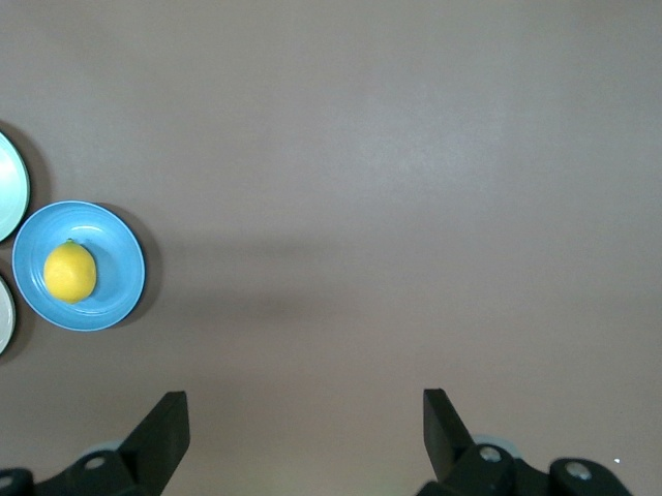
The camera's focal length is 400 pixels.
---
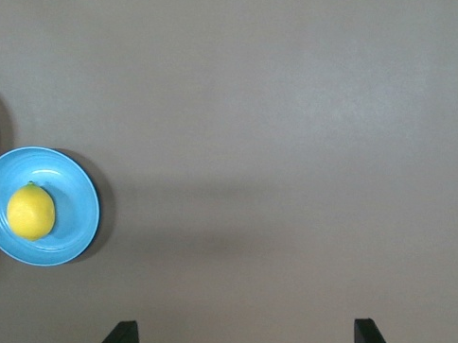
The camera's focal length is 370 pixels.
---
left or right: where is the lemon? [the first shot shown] Left
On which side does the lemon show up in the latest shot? Left
